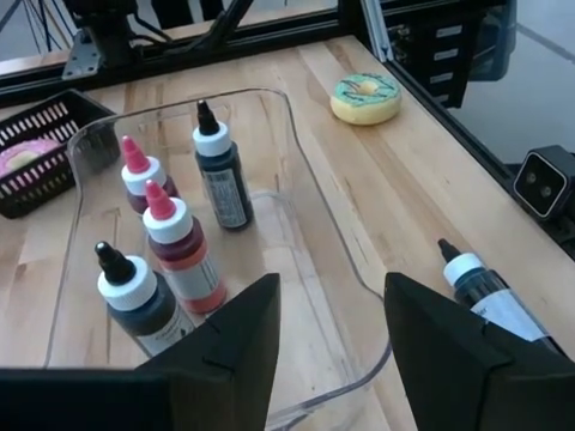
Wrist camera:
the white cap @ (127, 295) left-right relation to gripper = left
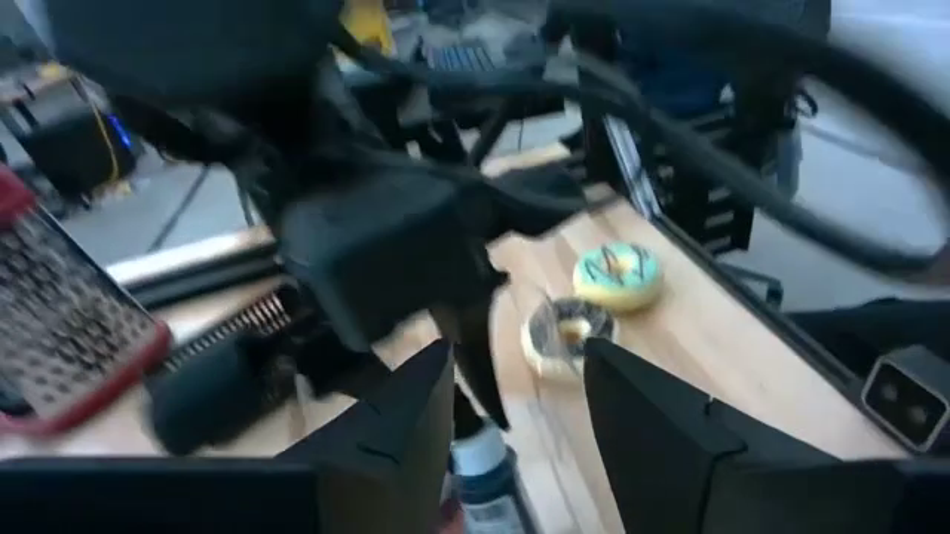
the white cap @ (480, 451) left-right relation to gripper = left
